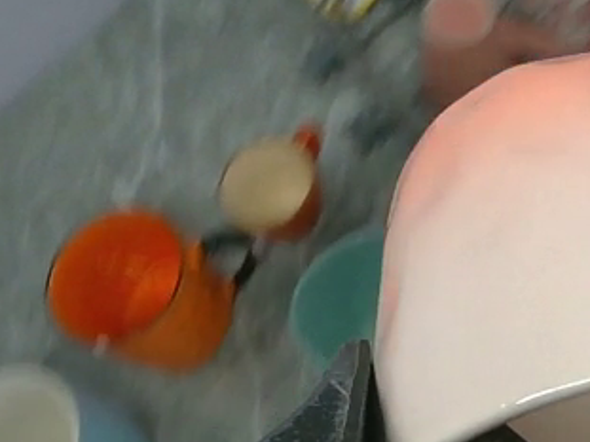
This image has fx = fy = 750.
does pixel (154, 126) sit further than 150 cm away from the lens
no
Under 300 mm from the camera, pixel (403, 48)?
no
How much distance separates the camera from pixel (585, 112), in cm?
12 cm
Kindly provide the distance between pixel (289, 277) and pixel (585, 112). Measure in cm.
40 cm
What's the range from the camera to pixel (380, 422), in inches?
4 in
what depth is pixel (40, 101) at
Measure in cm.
66 cm
